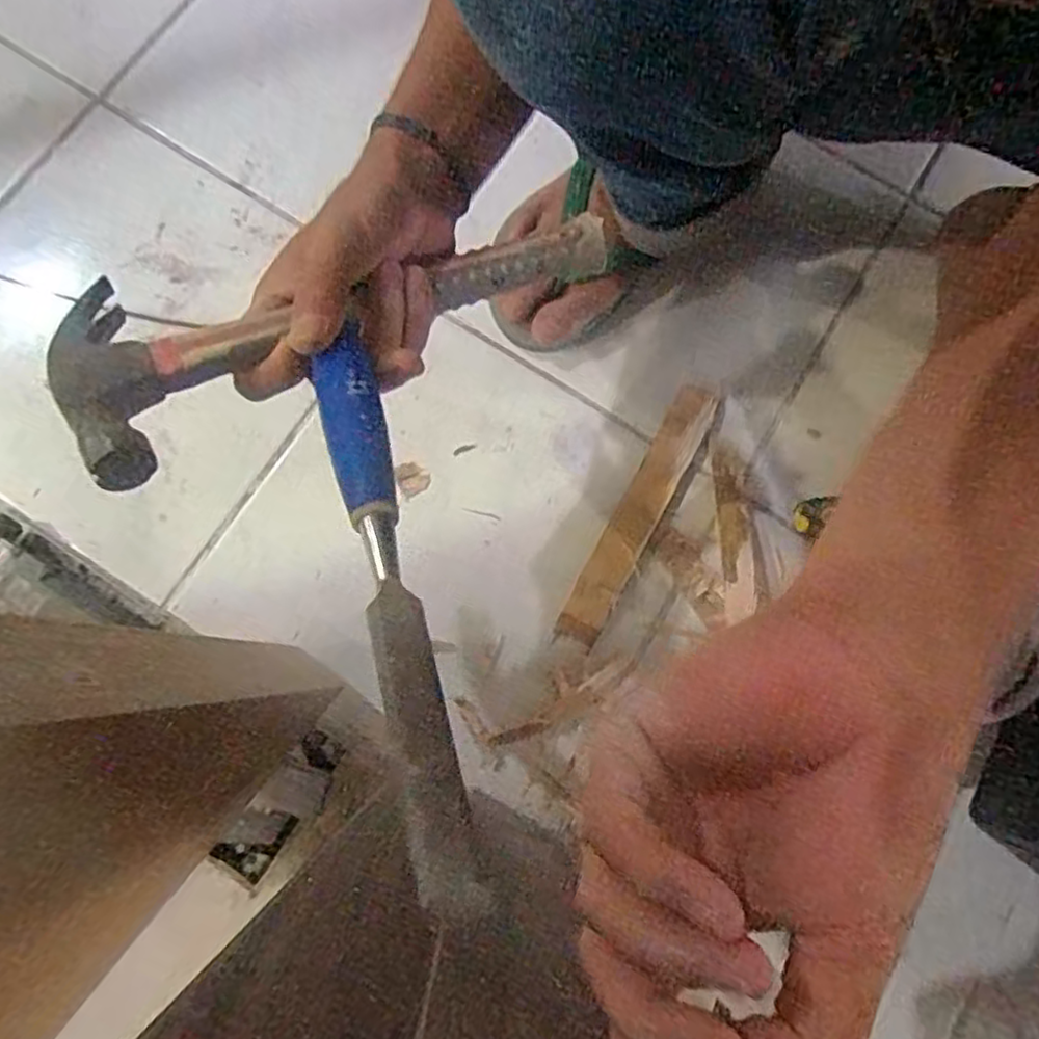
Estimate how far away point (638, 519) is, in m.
0.528
